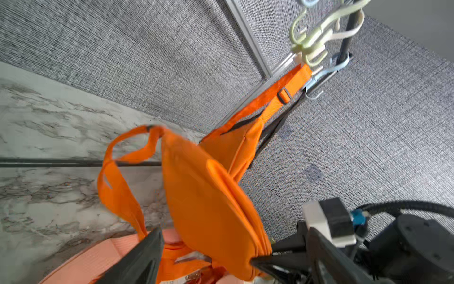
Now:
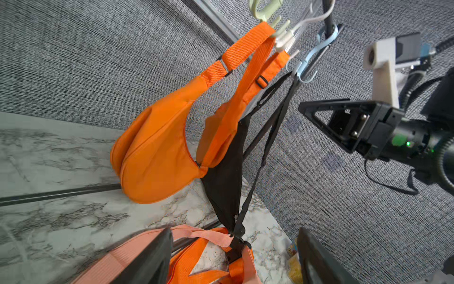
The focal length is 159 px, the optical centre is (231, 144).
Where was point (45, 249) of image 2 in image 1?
[24, 222]
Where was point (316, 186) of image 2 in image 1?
[295, 192]
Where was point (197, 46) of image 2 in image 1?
[209, 33]
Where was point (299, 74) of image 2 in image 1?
[306, 89]
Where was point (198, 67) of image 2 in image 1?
[206, 54]
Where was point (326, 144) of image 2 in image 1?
[311, 157]
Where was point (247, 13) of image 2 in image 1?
[265, 14]
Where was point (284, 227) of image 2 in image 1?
hidden
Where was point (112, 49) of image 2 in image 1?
[119, 12]
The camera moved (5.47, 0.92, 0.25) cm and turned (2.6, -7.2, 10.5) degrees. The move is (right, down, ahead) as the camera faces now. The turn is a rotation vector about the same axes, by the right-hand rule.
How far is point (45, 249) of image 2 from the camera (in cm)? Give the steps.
Same point in image 1: (24, 222)
Lens distortion: small, but non-square pixels can throw off triangulation
Depth by eye ≈ 25.1 cm
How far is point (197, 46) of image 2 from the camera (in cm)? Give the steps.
Same point in image 1: (209, 33)
Lens distortion: small, but non-square pixels can throw off triangulation
Depth by eye ≈ 56.3 cm
